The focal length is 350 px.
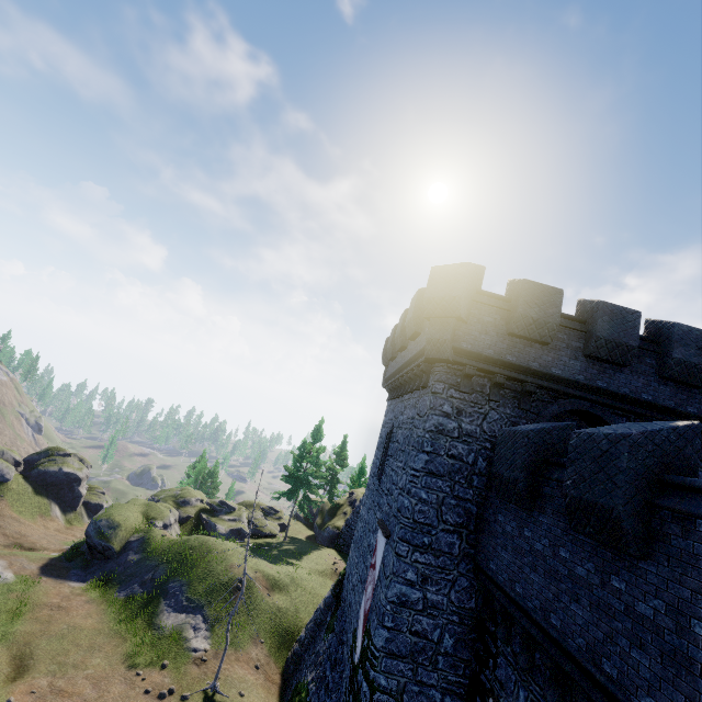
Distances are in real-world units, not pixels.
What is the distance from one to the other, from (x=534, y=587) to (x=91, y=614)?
72.6 feet

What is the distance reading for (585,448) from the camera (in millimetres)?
6398

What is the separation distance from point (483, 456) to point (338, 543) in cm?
3115

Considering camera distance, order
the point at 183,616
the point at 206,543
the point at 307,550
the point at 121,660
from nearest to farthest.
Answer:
the point at 121,660, the point at 183,616, the point at 206,543, the point at 307,550

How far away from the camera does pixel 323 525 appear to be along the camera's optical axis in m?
39.6

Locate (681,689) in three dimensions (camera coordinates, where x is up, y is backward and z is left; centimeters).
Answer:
(-421, -436, -411)

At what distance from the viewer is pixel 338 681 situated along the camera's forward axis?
12.5 metres

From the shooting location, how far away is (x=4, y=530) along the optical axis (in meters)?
27.2

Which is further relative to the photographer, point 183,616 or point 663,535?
point 183,616

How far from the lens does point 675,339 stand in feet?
36.3

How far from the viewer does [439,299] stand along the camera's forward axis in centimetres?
1141

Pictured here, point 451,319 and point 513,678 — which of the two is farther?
point 451,319

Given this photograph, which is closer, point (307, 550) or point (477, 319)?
point (477, 319)

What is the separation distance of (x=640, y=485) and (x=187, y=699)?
18194 millimetres

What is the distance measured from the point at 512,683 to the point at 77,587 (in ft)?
80.7

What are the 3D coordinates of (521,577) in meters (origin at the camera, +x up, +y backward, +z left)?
(-5.12, -7.94, -3.86)

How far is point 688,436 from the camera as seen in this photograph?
18.5 feet

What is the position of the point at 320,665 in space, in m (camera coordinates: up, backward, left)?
(-13.20, -14.74, 1.27)

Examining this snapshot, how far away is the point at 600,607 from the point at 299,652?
1772cm

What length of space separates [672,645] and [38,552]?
35.1 metres

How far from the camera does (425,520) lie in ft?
34.4

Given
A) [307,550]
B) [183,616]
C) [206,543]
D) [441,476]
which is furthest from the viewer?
[307,550]

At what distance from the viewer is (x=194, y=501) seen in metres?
35.1
